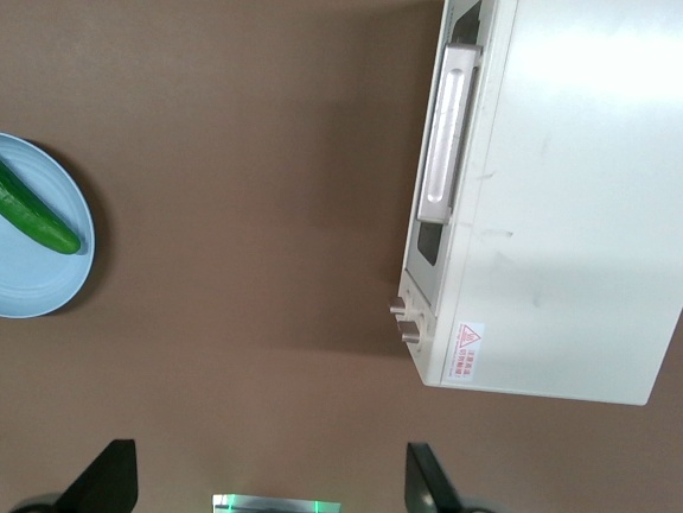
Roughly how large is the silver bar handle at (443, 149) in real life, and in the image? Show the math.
Real span ≈ 13.1 cm
Edges: (430, 221), (463, 45)
Span in pixels = √((463 - 430)² + (221 - 45)²) = 179 px
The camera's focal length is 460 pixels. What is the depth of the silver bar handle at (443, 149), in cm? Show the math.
Depth = focal length · real span / span in pixels = 460 · 13.1 / 179 = 33.7 cm
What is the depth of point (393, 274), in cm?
58.5
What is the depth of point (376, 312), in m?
0.60
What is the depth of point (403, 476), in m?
0.68
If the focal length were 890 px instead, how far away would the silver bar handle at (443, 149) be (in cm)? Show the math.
Depth = focal length · real span / span in pixels = 890 · 13.1 / 179 = 65.1 cm
